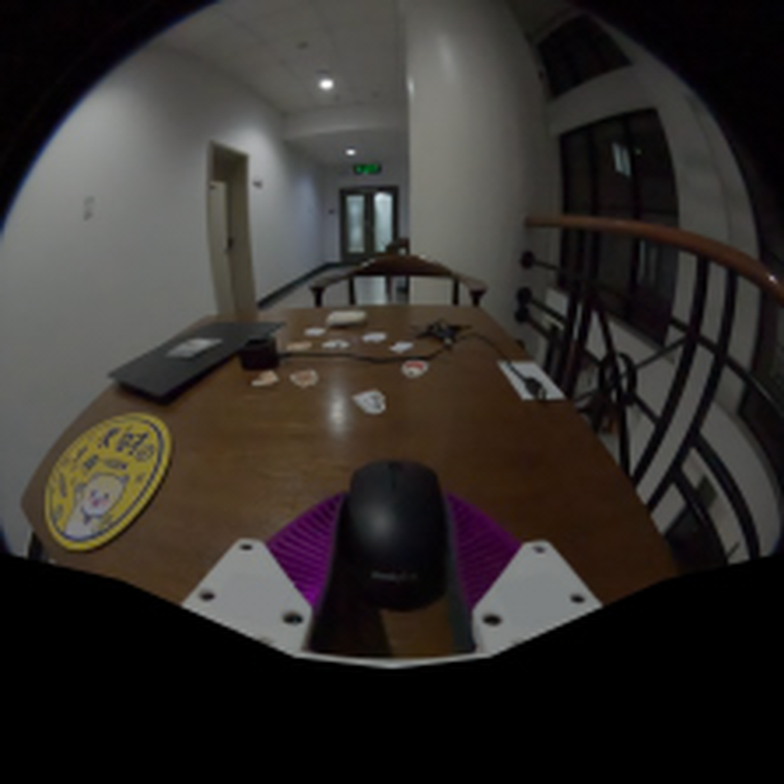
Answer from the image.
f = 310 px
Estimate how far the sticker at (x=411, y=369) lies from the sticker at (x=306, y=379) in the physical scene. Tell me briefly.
Best guess: 5.3 in.
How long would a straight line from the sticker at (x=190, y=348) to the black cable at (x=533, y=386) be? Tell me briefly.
roughly 21.4 in
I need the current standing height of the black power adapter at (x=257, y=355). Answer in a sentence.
I'd say 1.3 in.
